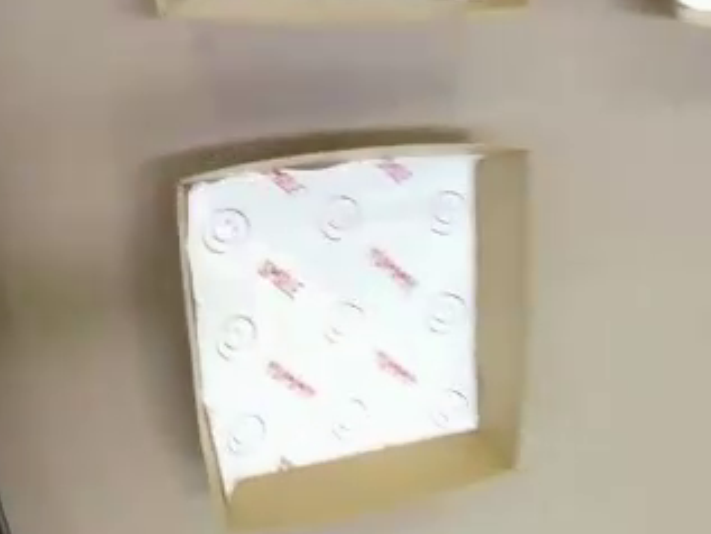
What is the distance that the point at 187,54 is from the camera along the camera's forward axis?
10.95 inches

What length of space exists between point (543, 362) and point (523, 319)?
2.16 inches

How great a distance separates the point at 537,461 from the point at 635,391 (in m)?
0.062

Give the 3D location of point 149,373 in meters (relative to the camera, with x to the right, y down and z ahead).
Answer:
(-0.081, 0.040, 0.308)

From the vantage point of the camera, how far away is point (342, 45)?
0.294 m

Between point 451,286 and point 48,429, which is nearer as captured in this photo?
point 48,429

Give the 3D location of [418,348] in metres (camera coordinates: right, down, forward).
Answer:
(0.026, 0.034, 0.341)

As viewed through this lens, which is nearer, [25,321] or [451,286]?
[25,321]

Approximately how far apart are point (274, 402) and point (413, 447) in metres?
0.068

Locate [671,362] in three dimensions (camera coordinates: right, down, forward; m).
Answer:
(0.161, 0.046, 0.390)

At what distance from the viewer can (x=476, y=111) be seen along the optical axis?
1.042 feet

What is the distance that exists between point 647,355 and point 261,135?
8.62 inches

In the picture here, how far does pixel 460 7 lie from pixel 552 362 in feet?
0.554

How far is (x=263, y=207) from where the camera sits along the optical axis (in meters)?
0.301

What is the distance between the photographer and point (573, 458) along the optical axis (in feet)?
1.271

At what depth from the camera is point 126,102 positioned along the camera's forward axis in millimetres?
276

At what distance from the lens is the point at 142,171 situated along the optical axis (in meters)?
0.285

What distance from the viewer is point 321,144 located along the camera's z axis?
30.3 centimetres

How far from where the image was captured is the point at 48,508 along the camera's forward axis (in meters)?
0.311
